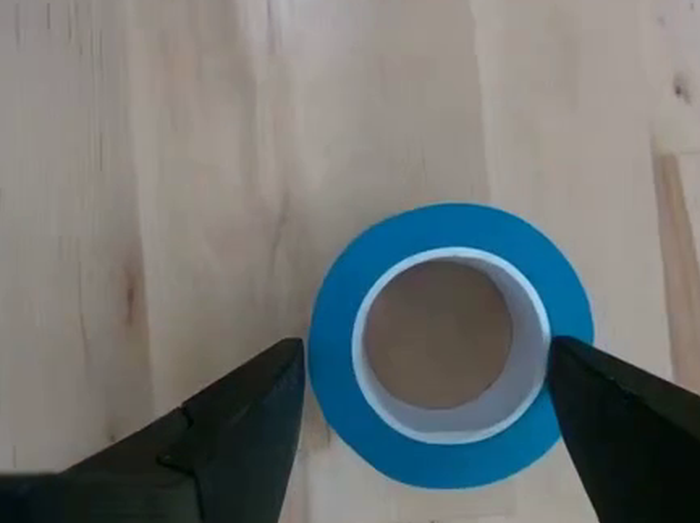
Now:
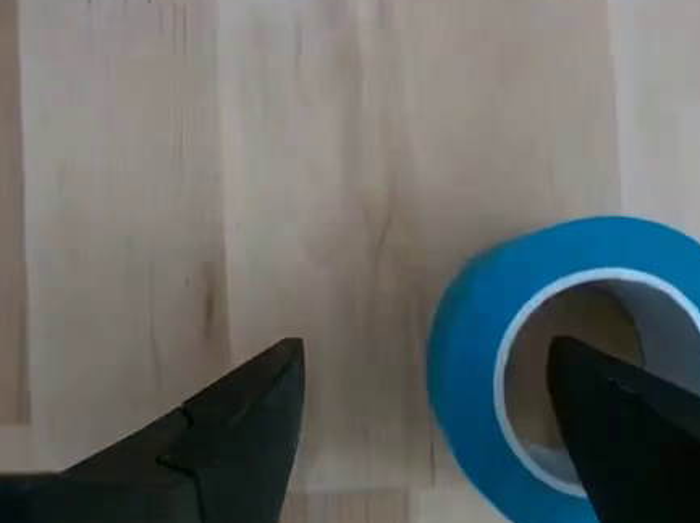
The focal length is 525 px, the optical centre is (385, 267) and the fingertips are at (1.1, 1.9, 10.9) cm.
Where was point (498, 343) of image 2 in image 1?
[356, 311]
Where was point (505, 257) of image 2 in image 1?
[363, 241]
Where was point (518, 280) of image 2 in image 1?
[372, 260]
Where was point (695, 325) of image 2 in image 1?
[528, 295]
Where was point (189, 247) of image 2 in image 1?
[111, 246]
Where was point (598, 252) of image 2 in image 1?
[441, 234]
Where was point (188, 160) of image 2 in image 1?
[107, 171]
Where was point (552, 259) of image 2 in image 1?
[401, 241]
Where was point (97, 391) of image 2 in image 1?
[37, 373]
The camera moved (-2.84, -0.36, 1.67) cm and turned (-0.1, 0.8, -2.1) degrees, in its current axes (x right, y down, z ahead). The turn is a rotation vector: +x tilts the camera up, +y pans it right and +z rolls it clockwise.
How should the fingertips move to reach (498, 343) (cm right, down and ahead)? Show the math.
Same point in image 1: (356, 311)
Lens distortion: small
With the camera's turn undone = (356, 311) rotated by (0.1, -0.8, 2.1) degrees = (347, 309)
Shift in x = 347 - 498 = -151 px
Pixels from centre = 347 - 385 = -38 px
Depth = (focal length × move right - pixels from centre × move ahead) / shift = (525 × (-2.84) - (-38) × 1.67) / (-151) = (-1491 - (-63.46)) / (-151) = -1427.54 / (-151) = 9.5 cm
Right of the camera = (x - centre x) × depth / focal length = (498 - 385) × 9.5 / 525 = 2.0 cm
Down from the camera = (y - centre y) × depth / focal length = (343 - 267) × 9.5 / 525 = 1.4 cm
From the fingertips = (right, down, depth) - fingertips = (2.0, 1.4, 9.5) - (1.1, 1.9, 10.9) = (0.9, -0.5, -1.4) cm
Would the fingertips close on that exact spot? yes
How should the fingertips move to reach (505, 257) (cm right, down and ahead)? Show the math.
Same point in image 1: (363, 241)
Lens distortion: small
With the camera's turn undone = (363, 241) rotated by (0.1, -0.8, 2.1) degrees = (357, 239)
Shift in x = 357 - 505 = -148 px
Pixels from centre = 357 - 385 = -28 px
Depth = (focal length × move right - pixels from centre × move ahead) / shift = (525 × (-2.84) - (-28) × 1.67) / (-148) = (-1491 - (-46.76)) / (-148) = -1444.24 / (-148) = 9.8 cm
Right of the camera = (x - centre x) × depth / focal length = (505 - 385) × 9.8 / 525 = 2.2 cm
Down from the camera = (y - centre y) × depth / focal length = (257 - 267) × 9.8 / 525 = -0.2 cm
From the fingertips = (right, down, depth) - fingertips = (2.2, -0.2, 9.8) - (1.1, 1.9, 10.9) = (1.1, -2.1, -1.1) cm
Would the fingertips close on that exact spot? no
